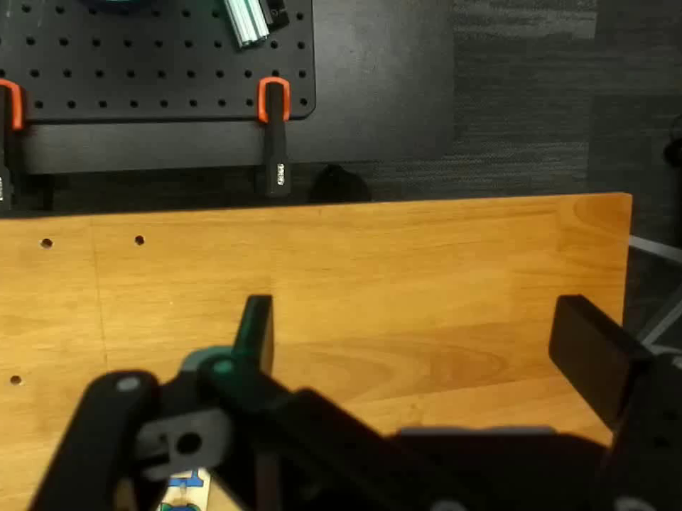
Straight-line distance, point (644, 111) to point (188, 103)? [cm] 145.8 cm
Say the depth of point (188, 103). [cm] 49.1 cm
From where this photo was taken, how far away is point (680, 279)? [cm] 159.7 cm
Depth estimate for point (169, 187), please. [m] 1.164 m
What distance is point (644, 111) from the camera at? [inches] 59.6 in
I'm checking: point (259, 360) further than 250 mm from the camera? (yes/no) No
